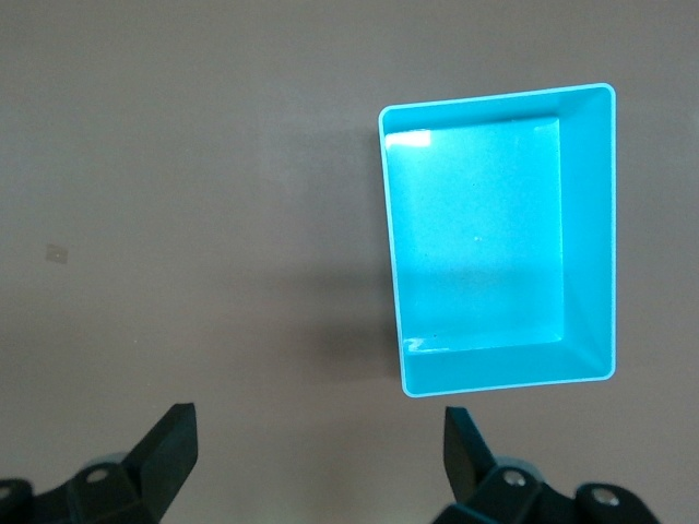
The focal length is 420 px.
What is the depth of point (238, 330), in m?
0.579
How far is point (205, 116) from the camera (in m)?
0.537
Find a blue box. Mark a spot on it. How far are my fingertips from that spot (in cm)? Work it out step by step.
Where the fingertips would meet: pixel (324, 417), depth: about 16.4 cm
Blue box: pixel (498, 182), depth: about 54.2 cm
Forward = object depth - fingertip depth = 54.2 - 16.4 = 37.8 cm
Right of the fingertips: about 19.9 cm
Down from the fingertips: about -16.4 cm
Straight-line distance = sqrt(forward^2 + right^2 + down^2) = sqrt(37.8^2 + 19.9^2 + (-16.4)^2) = 45.8 cm
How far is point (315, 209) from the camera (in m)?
0.552
